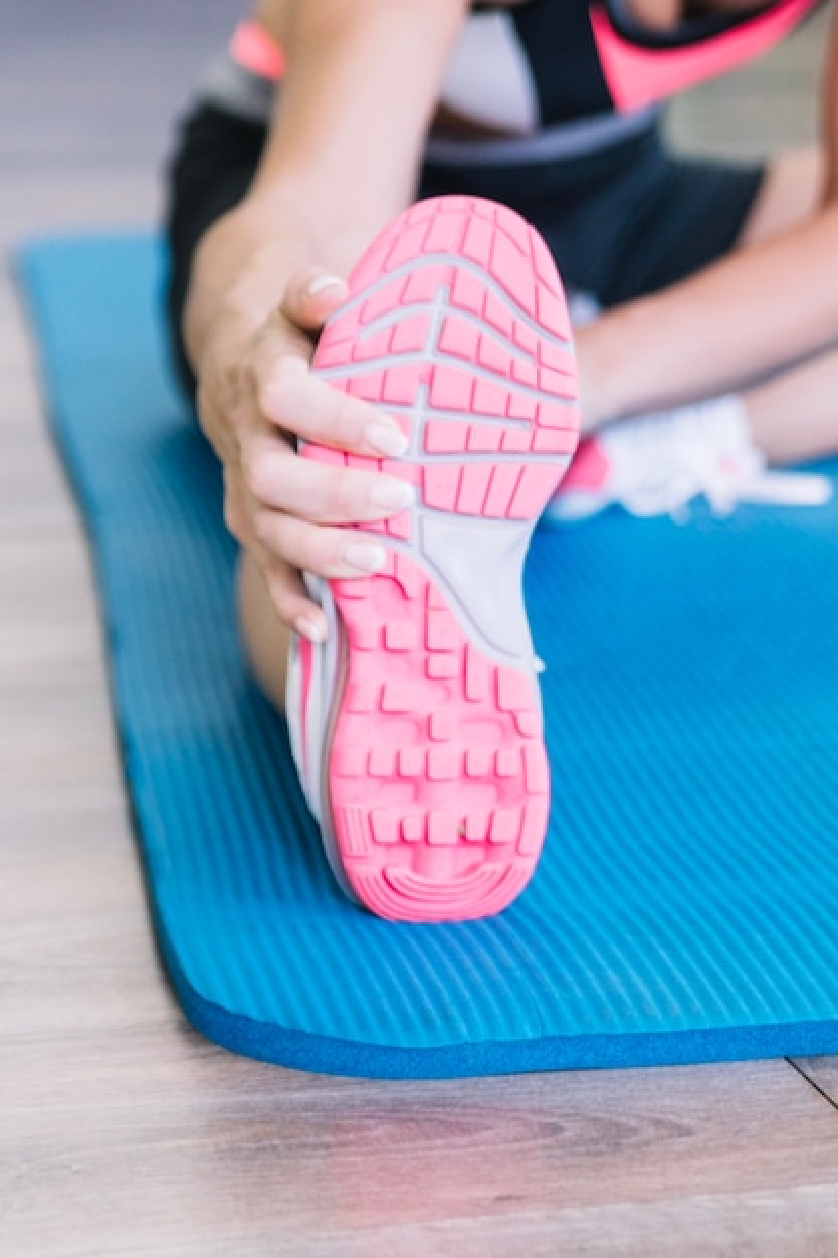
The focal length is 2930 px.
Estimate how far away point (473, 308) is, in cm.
121.2
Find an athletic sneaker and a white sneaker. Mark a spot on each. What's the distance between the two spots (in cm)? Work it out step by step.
Athletic sneaker: pixel (445, 577), depth ≈ 122.0 cm
White sneaker: pixel (678, 467), depth ≈ 174.5 cm
Gap in the image plane ≈ 16.2 cm
Depth gap = 174.5 - 122.0 = 52.5 cm
Straight-line distance = √(gap in the image plane² + depth gap²) = √(16.2² + 52.5²) = 54.9 cm
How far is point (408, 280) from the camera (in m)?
1.21
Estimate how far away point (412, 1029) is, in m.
1.20
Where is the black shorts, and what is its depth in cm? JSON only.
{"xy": [565, 199], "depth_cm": 182.0}
